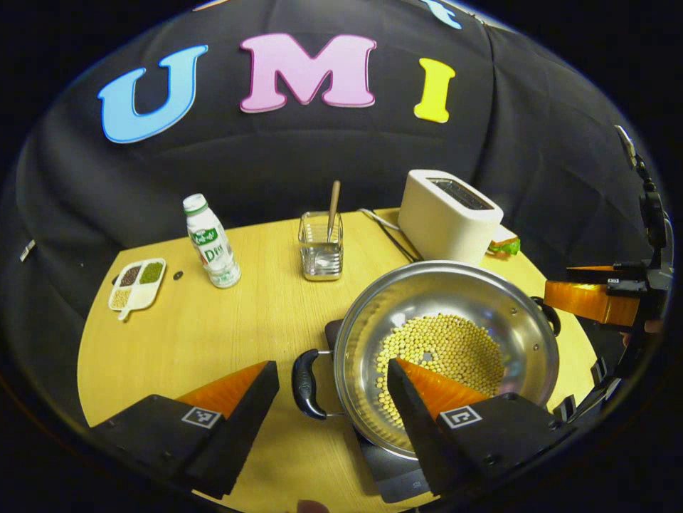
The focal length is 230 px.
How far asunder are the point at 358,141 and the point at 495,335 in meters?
0.611

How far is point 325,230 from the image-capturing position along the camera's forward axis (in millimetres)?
462

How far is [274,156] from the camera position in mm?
535

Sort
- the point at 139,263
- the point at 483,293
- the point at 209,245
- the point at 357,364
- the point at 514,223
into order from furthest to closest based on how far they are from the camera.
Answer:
the point at 514,223 → the point at 139,263 → the point at 209,245 → the point at 483,293 → the point at 357,364

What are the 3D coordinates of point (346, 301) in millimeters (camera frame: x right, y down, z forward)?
(10, 88, 383)

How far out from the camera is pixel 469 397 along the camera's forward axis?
76mm

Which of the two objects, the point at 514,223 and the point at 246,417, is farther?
the point at 514,223

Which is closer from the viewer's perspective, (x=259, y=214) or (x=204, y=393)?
(x=204, y=393)

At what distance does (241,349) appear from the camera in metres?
0.301

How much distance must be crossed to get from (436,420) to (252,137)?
0.645m

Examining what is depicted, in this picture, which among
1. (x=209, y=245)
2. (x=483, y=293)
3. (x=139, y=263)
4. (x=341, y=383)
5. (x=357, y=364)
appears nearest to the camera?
(x=341, y=383)

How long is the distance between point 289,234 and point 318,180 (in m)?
0.213

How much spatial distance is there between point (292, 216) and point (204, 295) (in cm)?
40.0

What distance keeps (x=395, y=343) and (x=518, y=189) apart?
32.97 inches

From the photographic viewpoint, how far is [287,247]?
50.7cm

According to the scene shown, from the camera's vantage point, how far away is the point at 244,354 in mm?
294

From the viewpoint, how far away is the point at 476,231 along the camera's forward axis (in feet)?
1.085

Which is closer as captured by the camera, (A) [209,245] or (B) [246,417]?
(B) [246,417]

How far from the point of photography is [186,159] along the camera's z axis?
1.446 feet

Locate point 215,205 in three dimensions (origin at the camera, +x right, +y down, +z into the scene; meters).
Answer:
(-0.360, -0.169, 0.571)

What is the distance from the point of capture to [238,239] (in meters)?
0.531

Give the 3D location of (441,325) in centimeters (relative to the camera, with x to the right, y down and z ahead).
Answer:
(13.5, 10.4, 27.1)

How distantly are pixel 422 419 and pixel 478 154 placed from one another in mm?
978
